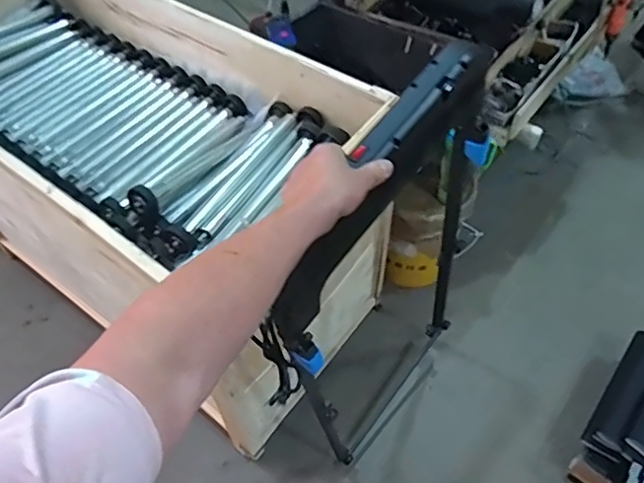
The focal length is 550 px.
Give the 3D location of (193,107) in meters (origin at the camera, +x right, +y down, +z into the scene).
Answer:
(-0.337, -0.347, 1.451)

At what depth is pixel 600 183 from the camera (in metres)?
2.119

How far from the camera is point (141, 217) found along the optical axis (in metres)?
1.123

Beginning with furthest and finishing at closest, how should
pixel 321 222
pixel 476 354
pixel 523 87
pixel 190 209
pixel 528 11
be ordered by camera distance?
pixel 476 354 > pixel 523 87 > pixel 528 11 > pixel 190 209 > pixel 321 222

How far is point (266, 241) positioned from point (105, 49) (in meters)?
1.374

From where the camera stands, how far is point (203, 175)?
1271mm

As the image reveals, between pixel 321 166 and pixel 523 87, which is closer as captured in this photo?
pixel 321 166

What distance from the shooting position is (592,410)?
5.182ft

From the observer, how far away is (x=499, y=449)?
1.559 m

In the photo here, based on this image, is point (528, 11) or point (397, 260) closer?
point (528, 11)

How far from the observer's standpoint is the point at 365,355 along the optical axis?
1723 mm

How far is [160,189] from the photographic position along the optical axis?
1186 mm

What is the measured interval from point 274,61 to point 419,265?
80.9 cm

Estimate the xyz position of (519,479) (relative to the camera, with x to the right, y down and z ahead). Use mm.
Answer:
(535, 650, 1514)

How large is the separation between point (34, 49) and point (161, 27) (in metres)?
0.387

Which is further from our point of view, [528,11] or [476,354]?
[476,354]

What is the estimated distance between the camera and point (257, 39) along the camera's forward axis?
4.373 feet

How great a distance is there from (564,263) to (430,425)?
760 millimetres

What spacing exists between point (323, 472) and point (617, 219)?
135.1 cm

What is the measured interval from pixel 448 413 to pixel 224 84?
1.124 meters

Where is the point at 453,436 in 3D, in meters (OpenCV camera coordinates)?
(0.375, 0.563, 1.596)

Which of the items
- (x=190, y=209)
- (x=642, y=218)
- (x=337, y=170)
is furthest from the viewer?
(x=642, y=218)

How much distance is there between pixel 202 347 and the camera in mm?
427
